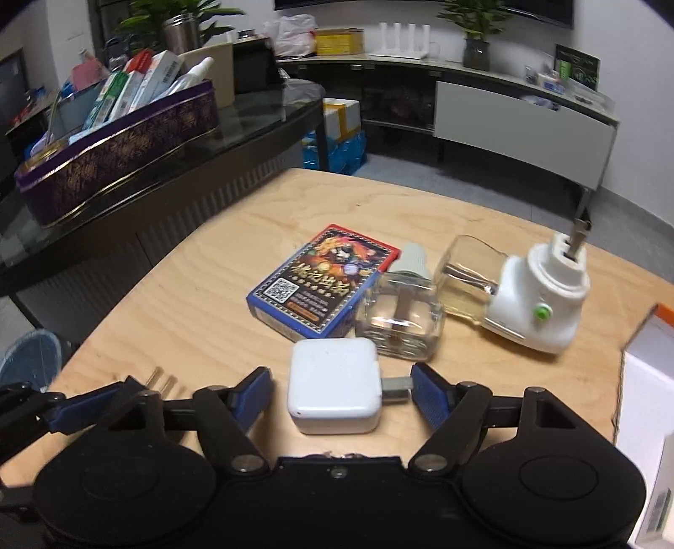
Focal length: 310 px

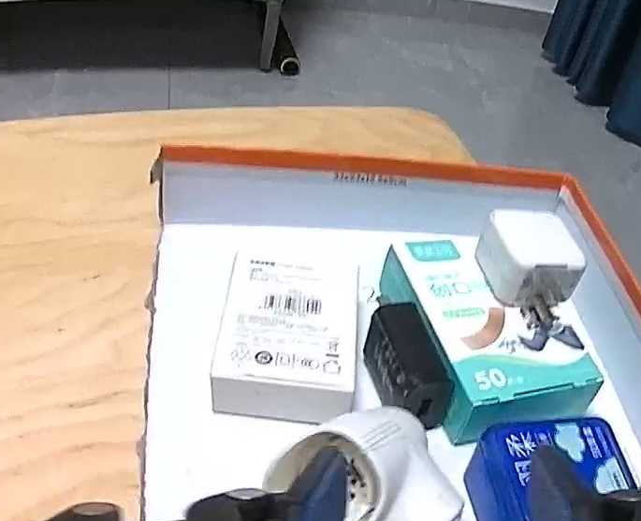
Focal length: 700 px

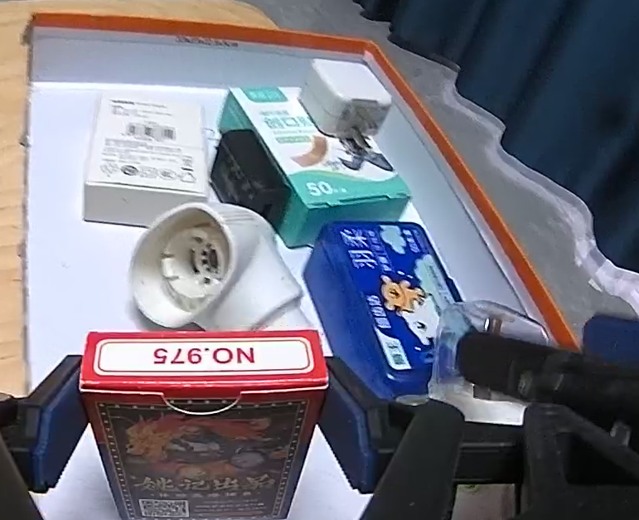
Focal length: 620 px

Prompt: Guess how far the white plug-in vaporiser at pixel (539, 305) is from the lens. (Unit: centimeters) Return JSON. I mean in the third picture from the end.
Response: {"value_cm": 13.8}

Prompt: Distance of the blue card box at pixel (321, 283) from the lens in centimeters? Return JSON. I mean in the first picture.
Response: {"value_cm": 18.6}

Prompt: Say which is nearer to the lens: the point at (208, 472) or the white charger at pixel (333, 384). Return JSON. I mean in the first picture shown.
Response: {"value": "point at (208, 472)"}

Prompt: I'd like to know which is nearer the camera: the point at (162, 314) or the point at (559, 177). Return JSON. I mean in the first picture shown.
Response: {"value": "point at (162, 314)"}

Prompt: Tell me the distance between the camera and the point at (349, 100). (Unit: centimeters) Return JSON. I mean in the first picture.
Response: {"value_cm": 102.4}

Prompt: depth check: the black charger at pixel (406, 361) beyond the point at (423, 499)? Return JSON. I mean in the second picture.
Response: {"value": true}

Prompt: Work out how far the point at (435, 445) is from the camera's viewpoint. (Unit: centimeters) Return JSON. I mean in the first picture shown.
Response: {"value_cm": 6.3}

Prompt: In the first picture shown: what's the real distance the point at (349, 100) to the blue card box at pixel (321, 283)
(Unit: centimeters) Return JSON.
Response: {"value_cm": 111.3}

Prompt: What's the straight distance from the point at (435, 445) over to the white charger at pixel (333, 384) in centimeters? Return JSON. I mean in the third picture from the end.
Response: {"value_cm": 7.3}

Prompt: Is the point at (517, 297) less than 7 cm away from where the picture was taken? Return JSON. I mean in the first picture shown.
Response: {"value": false}

